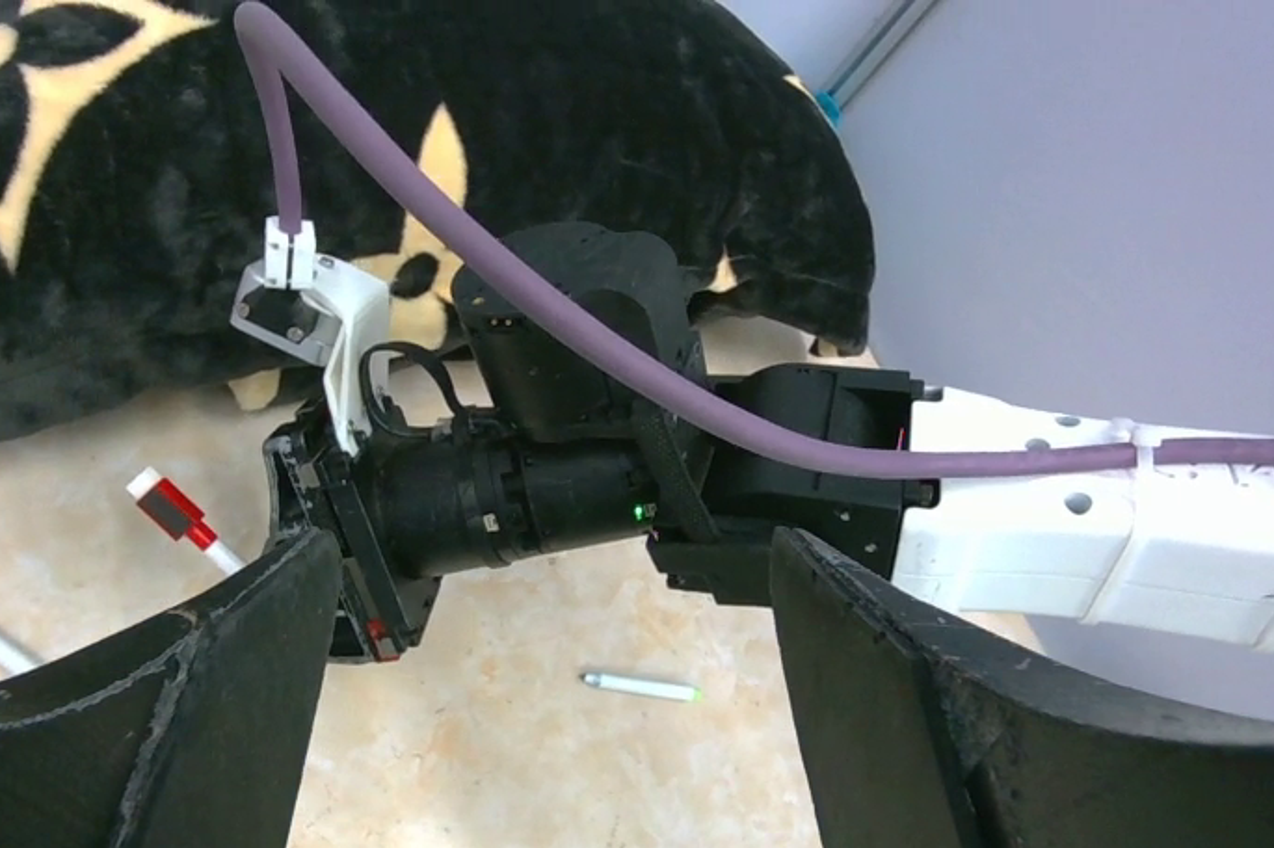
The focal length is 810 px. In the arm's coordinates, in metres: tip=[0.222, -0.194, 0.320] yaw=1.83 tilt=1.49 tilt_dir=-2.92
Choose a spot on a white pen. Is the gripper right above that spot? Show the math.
White pen: at (614, 683)
Spot straight below the gripper: (278, 826)
Offset right in the picture ≈ 0.185 m
Offset up in the picture ≈ 0.096 m
Picture right, in the arm's axes = (cos(yaw), sin(yaw)) = (cos(1.83), sin(1.83)) = (-0.256, 0.967)
Picture up, in the arm's axes = (-sin(yaw), cos(yaw)) = (-0.967, -0.256)
Move = offset right × picture right + offset up × picture up = 0.185 × (-0.256, 0.967) + 0.096 × (-0.967, -0.256) = (-0.140, 0.154) m
Target = tip + move = (0.222, -0.194) + (-0.140, 0.154) = (0.082, -0.040) m
Distance to move = √((-0.140)² + 0.154²) = 0.208 m
Lined up (within 0.02 m)? 0.208 ≥ 0.02, so no
